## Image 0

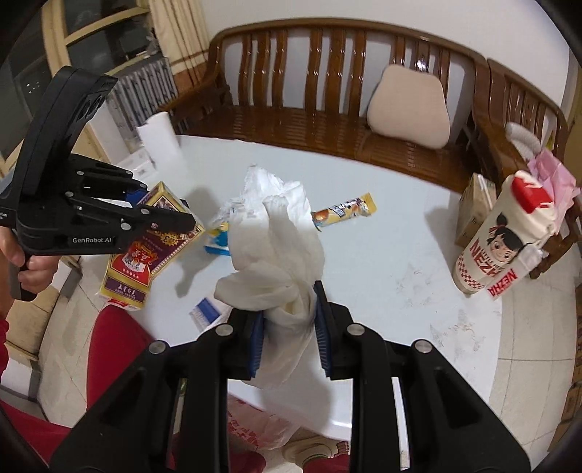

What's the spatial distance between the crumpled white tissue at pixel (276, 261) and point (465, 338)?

The distance is about 0.311m.

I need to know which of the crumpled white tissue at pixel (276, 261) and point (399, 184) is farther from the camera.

Looks like point (399, 184).

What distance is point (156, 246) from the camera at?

0.169m or so.

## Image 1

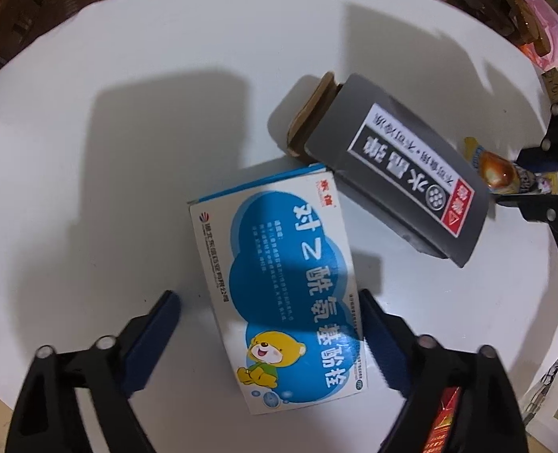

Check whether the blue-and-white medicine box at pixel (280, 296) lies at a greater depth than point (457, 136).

No.

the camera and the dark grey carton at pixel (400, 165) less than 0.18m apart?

Yes.

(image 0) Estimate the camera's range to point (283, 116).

1.137m or so.

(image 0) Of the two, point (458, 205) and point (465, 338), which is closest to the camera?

Point (465, 338) is the nearer one.

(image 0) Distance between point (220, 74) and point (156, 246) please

That's roughly 1.498m.

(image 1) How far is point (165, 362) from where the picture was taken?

0.112m.

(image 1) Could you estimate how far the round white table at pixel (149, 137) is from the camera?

The round white table at pixel (149, 137) sits about 0.110m away.

